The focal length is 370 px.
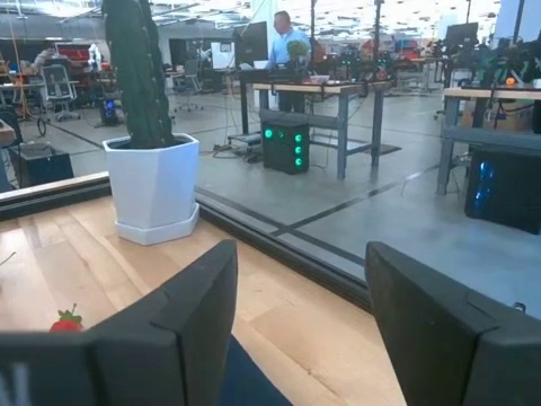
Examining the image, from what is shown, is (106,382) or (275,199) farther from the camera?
(275,199)

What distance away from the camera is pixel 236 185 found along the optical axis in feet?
9.64

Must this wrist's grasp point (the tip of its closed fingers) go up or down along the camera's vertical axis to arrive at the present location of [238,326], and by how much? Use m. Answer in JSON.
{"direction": "down", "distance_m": 0.107}

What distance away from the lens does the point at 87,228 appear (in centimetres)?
60.0

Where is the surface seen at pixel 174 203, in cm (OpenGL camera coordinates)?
(-14.1, -0.1, -53.7)

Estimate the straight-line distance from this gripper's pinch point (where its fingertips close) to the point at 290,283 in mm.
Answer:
342

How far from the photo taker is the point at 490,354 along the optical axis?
56 millimetres

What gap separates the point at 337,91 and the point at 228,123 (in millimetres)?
1739

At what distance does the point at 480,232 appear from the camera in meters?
2.08

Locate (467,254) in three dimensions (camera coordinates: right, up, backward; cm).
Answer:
(100.0, -26.0, -186.0)

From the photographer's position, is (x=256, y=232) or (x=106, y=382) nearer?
(x=106, y=382)

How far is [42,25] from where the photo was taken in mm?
3659

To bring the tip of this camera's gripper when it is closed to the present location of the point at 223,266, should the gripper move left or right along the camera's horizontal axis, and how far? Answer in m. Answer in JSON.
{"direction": "left", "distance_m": 0.021}

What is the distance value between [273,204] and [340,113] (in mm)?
964

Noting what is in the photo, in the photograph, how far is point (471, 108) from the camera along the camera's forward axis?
8.912ft

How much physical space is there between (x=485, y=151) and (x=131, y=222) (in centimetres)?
223.1

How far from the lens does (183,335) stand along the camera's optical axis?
2.25 inches

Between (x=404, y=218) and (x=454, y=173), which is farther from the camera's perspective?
(x=454, y=173)

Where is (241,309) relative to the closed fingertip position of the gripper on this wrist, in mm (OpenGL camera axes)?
(-42, -97, -290)

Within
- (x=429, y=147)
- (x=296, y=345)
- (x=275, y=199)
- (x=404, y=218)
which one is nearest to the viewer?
(x=296, y=345)

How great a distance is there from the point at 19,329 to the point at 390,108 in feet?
15.59

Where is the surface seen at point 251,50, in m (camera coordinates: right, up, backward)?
(-0.165, 1.357, -3.263)

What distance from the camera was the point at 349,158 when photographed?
3.54 meters

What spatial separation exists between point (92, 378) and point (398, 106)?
5015 mm

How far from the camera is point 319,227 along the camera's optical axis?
2.19 m

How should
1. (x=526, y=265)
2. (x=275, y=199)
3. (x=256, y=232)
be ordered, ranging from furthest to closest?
(x=275, y=199), (x=526, y=265), (x=256, y=232)

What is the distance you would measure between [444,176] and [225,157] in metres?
2.08
